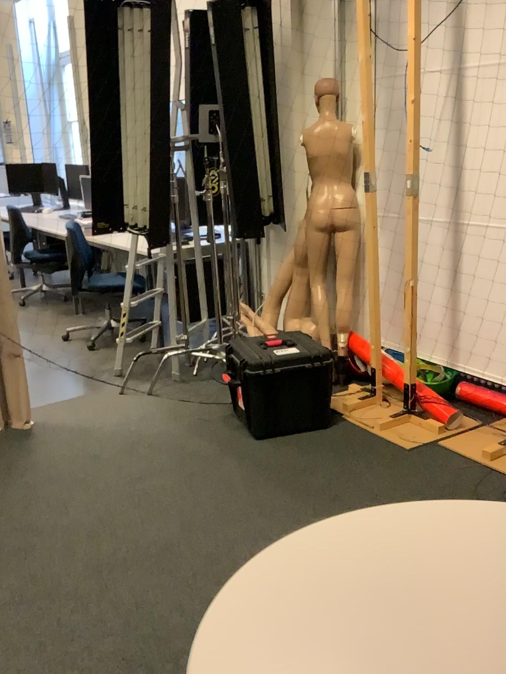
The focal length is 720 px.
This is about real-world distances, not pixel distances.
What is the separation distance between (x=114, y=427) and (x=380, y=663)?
2968 mm

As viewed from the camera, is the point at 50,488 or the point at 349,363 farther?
the point at 349,363

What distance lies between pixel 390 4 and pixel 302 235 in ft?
4.64

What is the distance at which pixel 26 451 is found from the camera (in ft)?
11.9

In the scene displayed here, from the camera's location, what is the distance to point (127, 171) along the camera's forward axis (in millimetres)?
4095

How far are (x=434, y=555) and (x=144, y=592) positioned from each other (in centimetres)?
139

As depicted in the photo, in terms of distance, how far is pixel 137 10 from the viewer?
383 centimetres

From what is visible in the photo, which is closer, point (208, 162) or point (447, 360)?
point (447, 360)

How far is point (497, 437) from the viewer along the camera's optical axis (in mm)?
3512

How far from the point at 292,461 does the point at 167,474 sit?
0.59 m

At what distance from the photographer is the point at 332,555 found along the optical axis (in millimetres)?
1365

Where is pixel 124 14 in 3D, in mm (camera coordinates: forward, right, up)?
(3829, -690, 1730)

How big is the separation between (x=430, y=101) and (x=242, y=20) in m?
1.14

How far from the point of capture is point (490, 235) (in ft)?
11.8

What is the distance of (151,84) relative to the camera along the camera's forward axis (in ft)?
13.2

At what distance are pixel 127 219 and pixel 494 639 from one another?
11.3 feet

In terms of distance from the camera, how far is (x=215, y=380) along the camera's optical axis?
4.58 metres

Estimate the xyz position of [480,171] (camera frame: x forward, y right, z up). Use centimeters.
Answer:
(355, 111, 81)

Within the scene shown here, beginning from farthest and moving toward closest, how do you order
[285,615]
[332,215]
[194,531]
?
1. [332,215]
2. [194,531]
3. [285,615]

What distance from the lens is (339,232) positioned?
418 centimetres

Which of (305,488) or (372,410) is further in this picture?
(372,410)

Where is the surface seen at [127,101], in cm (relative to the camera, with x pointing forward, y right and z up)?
(397, -70, 131)

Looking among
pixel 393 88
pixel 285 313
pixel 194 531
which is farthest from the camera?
pixel 285 313
